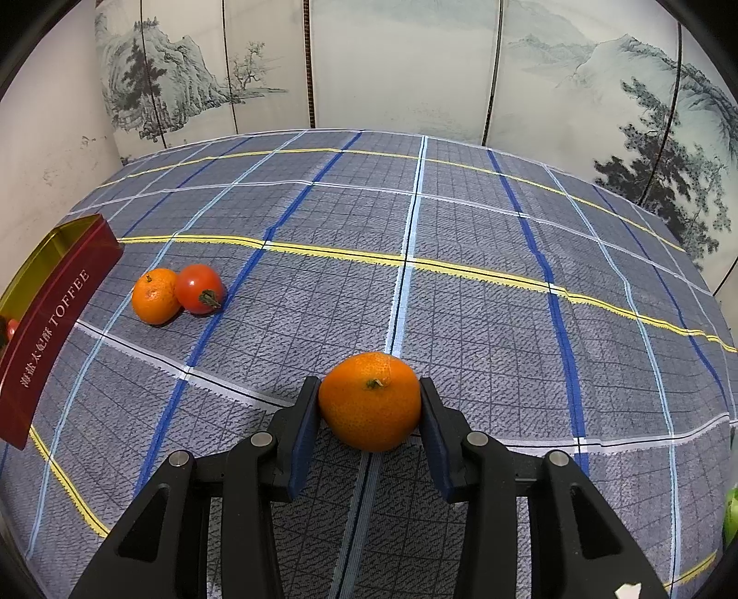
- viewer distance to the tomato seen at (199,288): 140 mm.
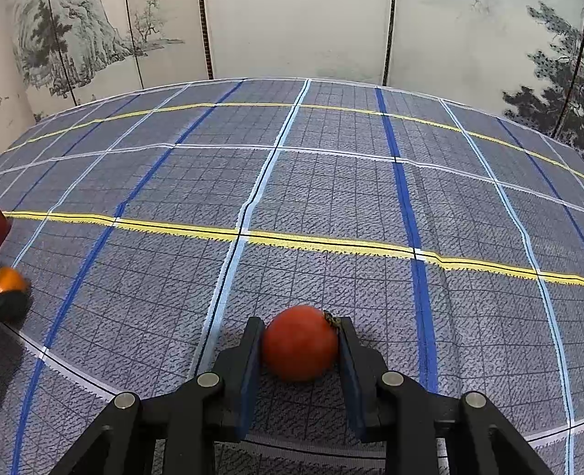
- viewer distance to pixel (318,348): 96 mm.
